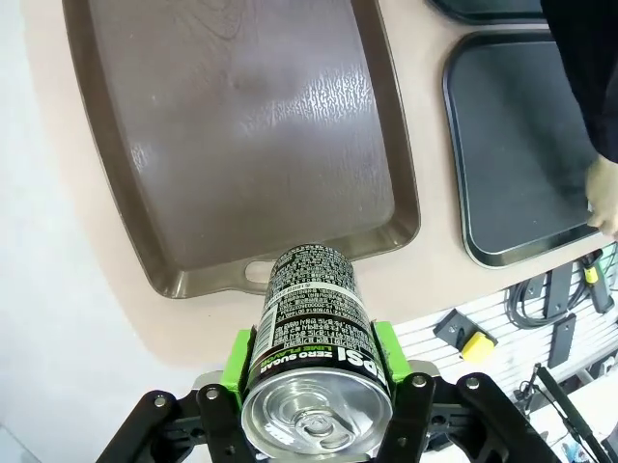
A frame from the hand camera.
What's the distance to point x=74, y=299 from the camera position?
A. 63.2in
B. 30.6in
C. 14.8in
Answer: C
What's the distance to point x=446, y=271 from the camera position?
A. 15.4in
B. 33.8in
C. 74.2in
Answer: A
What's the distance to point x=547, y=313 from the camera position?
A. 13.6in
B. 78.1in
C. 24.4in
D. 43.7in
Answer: C
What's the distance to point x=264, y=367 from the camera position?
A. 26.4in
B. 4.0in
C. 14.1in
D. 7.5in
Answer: B
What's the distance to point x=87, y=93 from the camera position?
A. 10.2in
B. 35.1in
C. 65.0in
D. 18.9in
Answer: A
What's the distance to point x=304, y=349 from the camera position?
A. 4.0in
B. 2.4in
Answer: A
